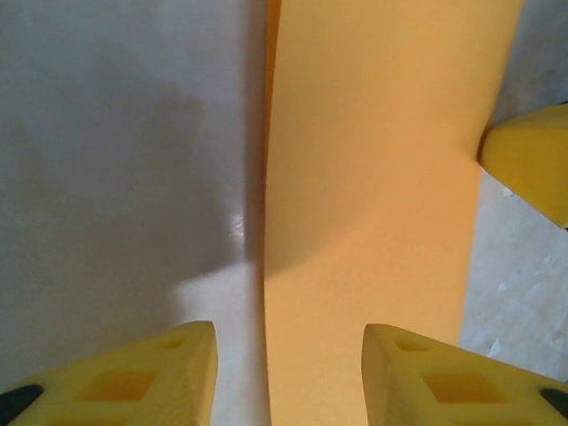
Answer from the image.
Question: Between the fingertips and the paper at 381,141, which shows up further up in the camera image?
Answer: the paper at 381,141

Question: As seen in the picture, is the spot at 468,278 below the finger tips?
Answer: no

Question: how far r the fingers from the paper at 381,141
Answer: 2.4 in

